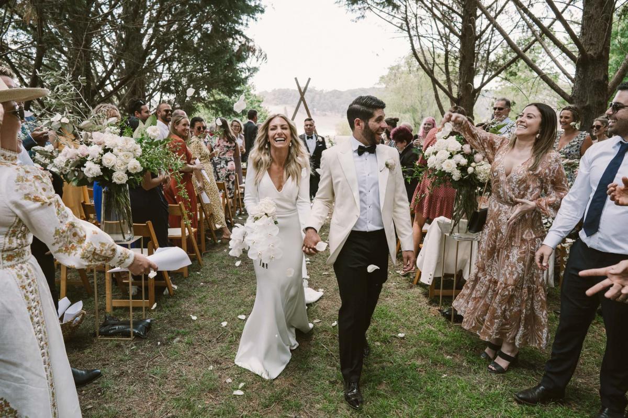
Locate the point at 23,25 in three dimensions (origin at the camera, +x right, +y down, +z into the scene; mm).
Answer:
(-7378, -4668, 9859)

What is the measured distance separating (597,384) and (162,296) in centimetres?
509

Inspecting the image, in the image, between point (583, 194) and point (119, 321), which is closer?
point (583, 194)

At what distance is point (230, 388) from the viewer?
347cm

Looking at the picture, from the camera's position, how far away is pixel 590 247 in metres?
2.89

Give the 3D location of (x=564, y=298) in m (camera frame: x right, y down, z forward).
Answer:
(1.99, 0.71, 3.09)

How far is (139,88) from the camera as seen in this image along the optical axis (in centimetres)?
1304

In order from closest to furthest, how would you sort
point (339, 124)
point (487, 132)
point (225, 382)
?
1. point (225, 382)
2. point (487, 132)
3. point (339, 124)

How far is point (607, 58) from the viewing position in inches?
198

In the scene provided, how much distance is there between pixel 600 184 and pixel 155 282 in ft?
17.4

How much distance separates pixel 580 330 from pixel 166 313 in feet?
14.4

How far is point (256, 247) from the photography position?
336 cm

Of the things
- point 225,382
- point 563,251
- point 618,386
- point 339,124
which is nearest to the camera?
point 618,386

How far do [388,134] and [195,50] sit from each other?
693 cm

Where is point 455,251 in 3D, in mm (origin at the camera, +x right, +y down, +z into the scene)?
(1880, 560, 5160)

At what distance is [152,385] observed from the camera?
3.51 meters

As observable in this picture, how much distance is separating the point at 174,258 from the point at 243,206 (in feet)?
30.1

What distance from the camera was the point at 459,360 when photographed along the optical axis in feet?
12.9

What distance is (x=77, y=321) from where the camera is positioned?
13.2ft

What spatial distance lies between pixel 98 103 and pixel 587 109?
12543 mm

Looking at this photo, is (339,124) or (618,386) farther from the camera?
(339,124)

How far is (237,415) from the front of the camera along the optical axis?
123 inches

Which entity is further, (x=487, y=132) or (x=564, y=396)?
(x=487, y=132)
